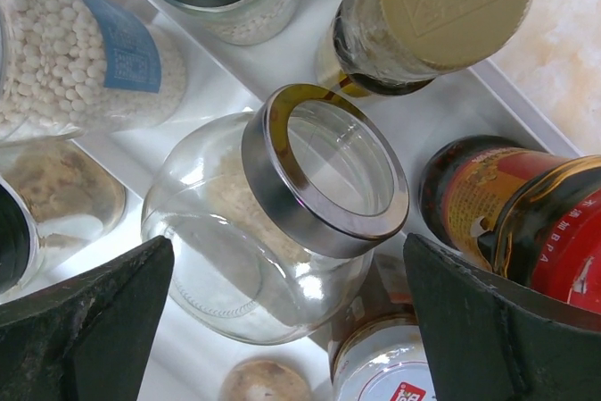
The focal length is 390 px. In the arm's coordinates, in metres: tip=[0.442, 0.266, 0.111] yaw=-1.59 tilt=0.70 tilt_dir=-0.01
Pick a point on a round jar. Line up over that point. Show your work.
Round jar: at (275, 200)
Where the gripper would land: (288, 242)
Gap right in the picture ≈ -0.003 m
Gap up in the picture ≈ 0.021 m
Picture right, in the arm's axes = (cos(yaw), sin(yaw)) = (cos(-1.59), sin(-1.59)) = (-0.019, -1.000)
Picture up, in the arm's axes = (-sin(yaw), cos(yaw)) = (1.000, -0.019)
Move = gap right * picture right + gap up * picture up = -0.003 * (-0.019, -1.000) + 0.021 * (1.000, -0.019) = (0.021, 0.003) m
New position = tip + move = (0.442, 0.266) + (0.021, 0.003) = (0.463, 0.269) m
Length of the move = sqrt(0.021^2 + 0.003^2) = 0.021 m
Lined up to begin with (within 0.02 m)? 0.021 >= 0.02, so no
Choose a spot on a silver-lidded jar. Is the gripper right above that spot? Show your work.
Silver-lidded jar: at (242, 4)
Where the gripper would land: (288, 242)
Gap right in the picture ≈ -0.017 m
Gap up in the picture ≈ 0.087 m
Picture right, in the arm's axes = (cos(yaw), sin(yaw)) = (cos(-1.59), sin(-1.59)) = (-0.019, -1.000)
Picture up, in the arm's axes = (-sin(yaw), cos(yaw)) = (1.000, -0.019)
Move = gap right * picture right + gap up * picture up = -0.017 * (-0.019, -1.000) + 0.087 * (1.000, -0.019) = (0.087, 0.015) m
New position = tip + move = (0.442, 0.266) + (0.087, 0.015) = (0.529, 0.281) m
Length of the move = sqrt(0.087^2 + 0.015^2) = 0.088 m
Lined up (within 0.02 m)? 0.088 >= 0.02, so no
